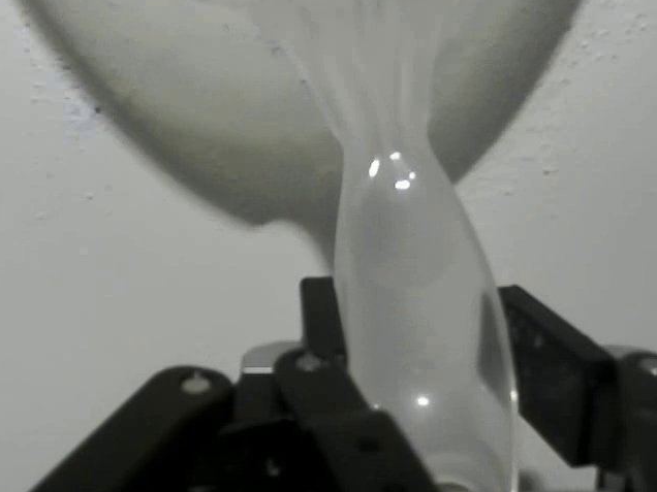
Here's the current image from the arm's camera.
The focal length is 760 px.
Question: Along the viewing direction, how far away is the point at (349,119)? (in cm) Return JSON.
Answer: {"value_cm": 20.8}

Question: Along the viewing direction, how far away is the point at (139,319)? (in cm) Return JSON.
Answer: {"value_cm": 23.6}

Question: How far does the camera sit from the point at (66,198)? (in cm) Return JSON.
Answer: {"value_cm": 22.6}

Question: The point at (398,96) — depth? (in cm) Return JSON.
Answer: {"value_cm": 20.6}

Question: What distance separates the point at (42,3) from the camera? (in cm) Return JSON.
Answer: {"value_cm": 21.1}

